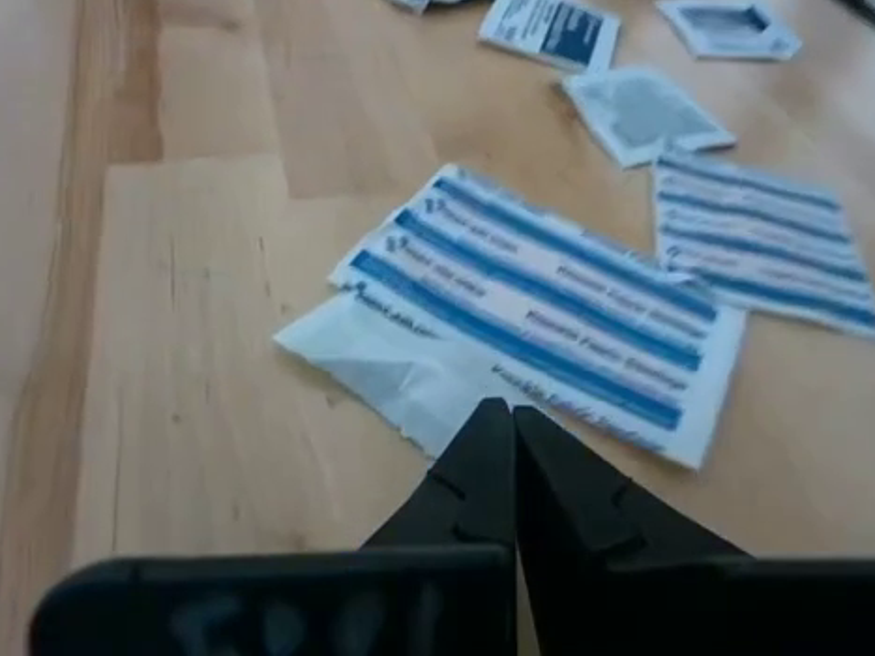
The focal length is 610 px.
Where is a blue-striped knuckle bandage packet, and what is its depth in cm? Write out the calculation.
Position in the image: (613, 340)
Edges: (381, 226), (726, 391)
Span in pixels = √((726 - 381)² + (391 - 226)²) = 382 px
True span ≈ 8.9 cm
Distance from the camera = focal length · true span / span in pixels = 610 · 8.9 / 382 = 14.2 cm
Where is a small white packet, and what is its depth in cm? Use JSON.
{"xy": [538, 25], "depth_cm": 23.2}
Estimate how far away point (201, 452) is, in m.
0.11
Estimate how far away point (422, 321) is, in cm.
13.5
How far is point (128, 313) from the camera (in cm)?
12.7
